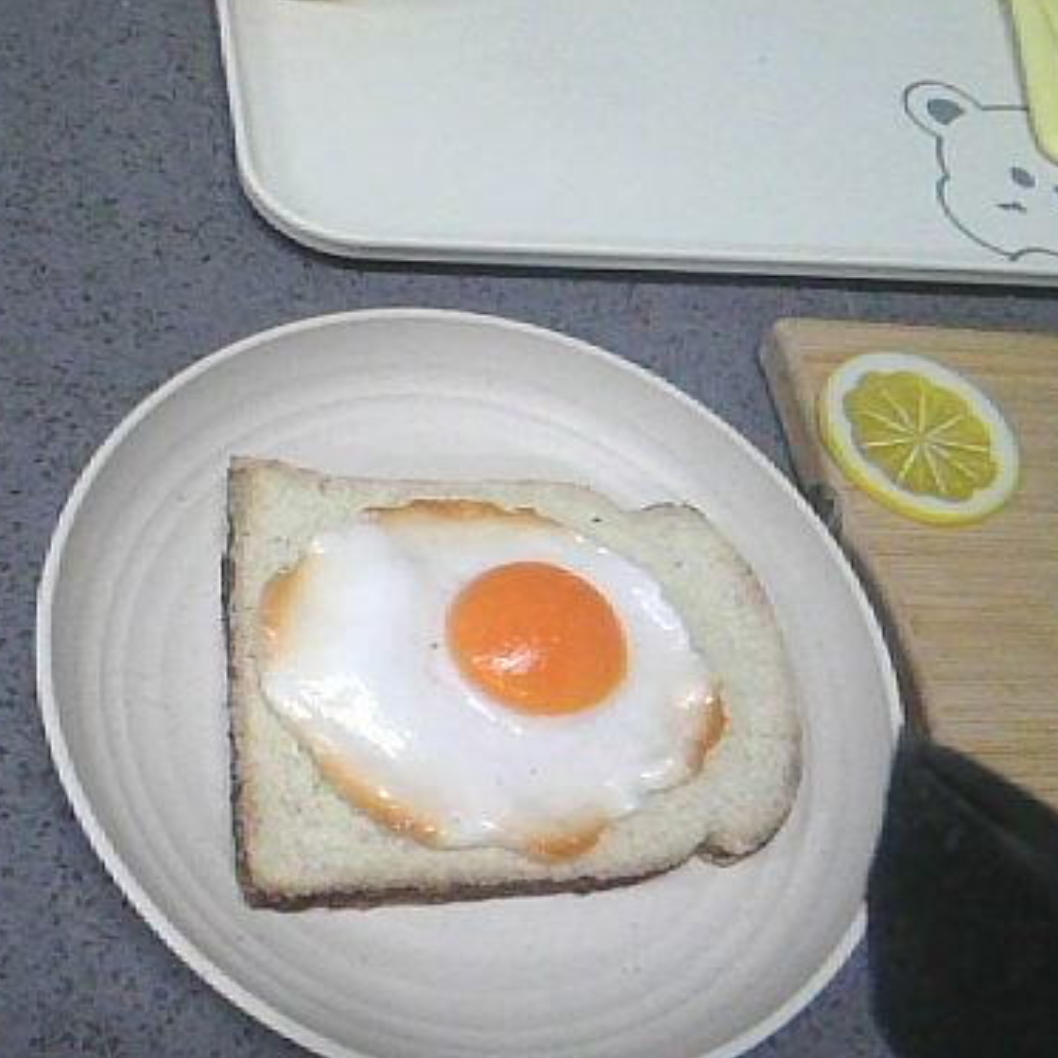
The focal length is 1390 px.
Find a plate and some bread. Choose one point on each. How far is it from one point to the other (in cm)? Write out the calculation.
Plate: pixel (625, 991), depth ~ 29.5 cm
Bread: pixel (310, 852), depth ~ 28.6 cm
Difference in the image plane ~ 7.3 cm
Depth difference = 29.5 - 28.6 = 0.9 cm
Distance = sqrt(difference in the image plane**2 + depth difference**2) = sqrt(7.3**2 + 0.9**2) = 7.4 cm
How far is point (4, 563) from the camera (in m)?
0.33
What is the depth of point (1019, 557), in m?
0.38
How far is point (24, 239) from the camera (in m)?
0.39
